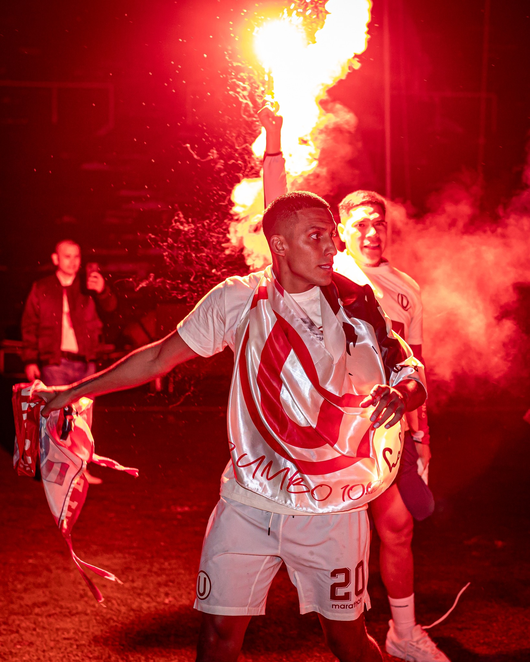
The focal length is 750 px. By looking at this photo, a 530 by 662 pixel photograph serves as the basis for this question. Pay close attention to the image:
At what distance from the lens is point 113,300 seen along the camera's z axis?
7.43 meters

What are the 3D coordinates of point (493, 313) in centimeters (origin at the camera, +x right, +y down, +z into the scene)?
(346, -27, 1133)

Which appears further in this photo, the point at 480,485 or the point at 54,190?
the point at 54,190

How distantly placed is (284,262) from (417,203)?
15611mm

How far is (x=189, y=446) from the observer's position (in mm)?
9031

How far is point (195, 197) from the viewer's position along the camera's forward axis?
620 inches

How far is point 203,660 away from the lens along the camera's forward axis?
273cm

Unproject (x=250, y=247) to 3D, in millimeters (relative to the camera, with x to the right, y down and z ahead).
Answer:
(-91, -517, 4629)

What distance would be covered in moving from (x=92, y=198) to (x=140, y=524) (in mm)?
12118

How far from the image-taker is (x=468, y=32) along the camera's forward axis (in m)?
17.3

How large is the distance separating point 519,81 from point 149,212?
9.38 meters

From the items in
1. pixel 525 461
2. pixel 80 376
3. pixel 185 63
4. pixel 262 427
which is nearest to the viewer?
pixel 262 427

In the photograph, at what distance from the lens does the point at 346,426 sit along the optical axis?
2.83 m

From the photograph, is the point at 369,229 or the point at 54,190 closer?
the point at 369,229

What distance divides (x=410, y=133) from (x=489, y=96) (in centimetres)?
210

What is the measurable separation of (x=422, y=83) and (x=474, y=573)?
14743mm

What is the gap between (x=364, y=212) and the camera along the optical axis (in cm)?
417

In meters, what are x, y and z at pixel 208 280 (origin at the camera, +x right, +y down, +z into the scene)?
(-1.06, -0.95, 14.02)

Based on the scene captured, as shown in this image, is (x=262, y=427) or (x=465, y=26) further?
(x=465, y=26)

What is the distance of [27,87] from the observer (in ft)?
54.0

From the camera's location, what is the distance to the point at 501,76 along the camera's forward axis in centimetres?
1761

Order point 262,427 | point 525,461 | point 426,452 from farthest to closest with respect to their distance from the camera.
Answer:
1. point 525,461
2. point 426,452
3. point 262,427

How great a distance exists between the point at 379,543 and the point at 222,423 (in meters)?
5.00
